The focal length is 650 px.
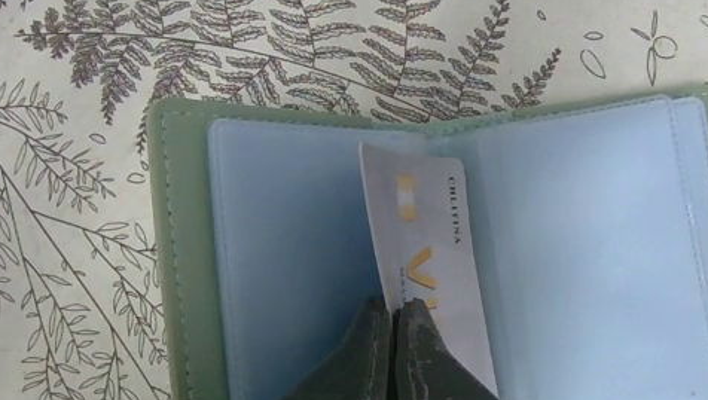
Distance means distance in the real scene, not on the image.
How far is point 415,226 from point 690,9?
105 mm

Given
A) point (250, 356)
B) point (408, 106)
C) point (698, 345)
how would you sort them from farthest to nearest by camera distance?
point (408, 106)
point (698, 345)
point (250, 356)

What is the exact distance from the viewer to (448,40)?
18.5 centimetres

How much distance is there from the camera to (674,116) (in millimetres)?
168

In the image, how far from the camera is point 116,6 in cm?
19.8

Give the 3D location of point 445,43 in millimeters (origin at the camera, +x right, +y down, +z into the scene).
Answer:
(26, -44, 185)

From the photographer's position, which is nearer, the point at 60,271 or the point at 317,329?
the point at 317,329

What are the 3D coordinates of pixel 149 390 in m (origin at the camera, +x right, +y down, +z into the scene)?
(-0.057, 0.054, 0.182)

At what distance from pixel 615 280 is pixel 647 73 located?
60 mm

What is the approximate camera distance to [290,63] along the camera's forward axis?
189 millimetres

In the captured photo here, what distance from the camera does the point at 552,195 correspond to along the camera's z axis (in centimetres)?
16.6

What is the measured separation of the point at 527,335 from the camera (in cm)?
16.3

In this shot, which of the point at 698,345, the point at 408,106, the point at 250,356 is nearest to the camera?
the point at 250,356

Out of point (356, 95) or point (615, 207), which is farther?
point (356, 95)

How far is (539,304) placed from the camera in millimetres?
163

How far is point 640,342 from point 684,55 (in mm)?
82

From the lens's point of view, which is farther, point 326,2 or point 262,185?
point 326,2

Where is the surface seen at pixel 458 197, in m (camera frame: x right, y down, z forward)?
(0.027, -0.001, 0.162)

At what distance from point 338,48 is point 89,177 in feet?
0.27

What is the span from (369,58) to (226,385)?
0.10m

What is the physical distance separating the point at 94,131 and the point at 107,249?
0.114ft

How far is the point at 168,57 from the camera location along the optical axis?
0.19 meters

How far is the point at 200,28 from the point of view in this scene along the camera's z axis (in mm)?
194
